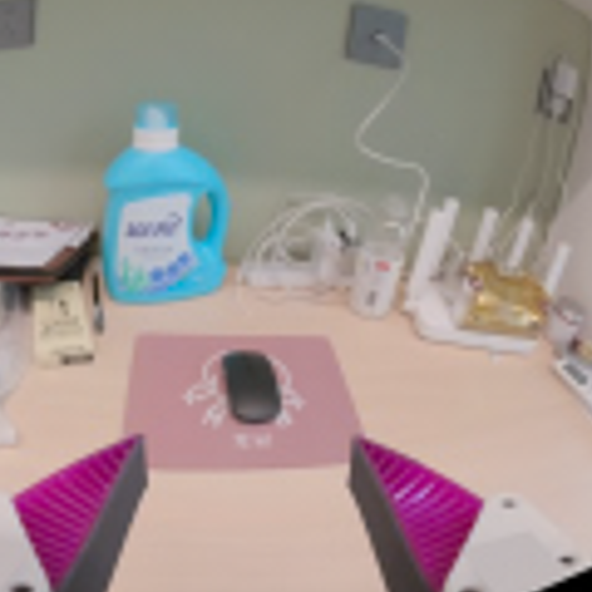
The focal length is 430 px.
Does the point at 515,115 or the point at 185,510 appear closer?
the point at 185,510

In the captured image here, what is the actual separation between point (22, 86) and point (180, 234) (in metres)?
0.354

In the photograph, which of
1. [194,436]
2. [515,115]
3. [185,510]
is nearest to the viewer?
[185,510]

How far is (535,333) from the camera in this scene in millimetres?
612

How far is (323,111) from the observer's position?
61.1 centimetres

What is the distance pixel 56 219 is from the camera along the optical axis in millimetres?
637

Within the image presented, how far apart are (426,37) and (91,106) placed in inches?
20.71

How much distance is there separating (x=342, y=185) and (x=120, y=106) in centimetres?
36.9

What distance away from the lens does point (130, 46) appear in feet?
1.674

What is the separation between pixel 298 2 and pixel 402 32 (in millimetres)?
162

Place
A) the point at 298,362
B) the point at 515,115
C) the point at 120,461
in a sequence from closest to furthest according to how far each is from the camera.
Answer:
the point at 120,461 → the point at 298,362 → the point at 515,115

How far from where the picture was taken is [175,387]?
0.478m

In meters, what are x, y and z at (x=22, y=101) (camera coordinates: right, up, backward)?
(-0.413, 0.302, -0.516)

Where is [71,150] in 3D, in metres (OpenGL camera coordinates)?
(-0.344, 0.227, -0.578)

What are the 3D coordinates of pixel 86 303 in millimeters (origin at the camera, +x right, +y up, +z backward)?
(-298, -12, -568)

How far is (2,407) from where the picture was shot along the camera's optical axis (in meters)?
0.390

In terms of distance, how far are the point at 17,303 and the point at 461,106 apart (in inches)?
29.74

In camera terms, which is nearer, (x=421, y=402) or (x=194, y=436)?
(x=194, y=436)

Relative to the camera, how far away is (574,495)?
40.8cm

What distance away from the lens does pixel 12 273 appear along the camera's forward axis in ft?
1.524

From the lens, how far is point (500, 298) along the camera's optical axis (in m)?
0.608

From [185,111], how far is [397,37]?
0.341 meters

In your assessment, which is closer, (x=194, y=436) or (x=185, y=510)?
(x=185, y=510)
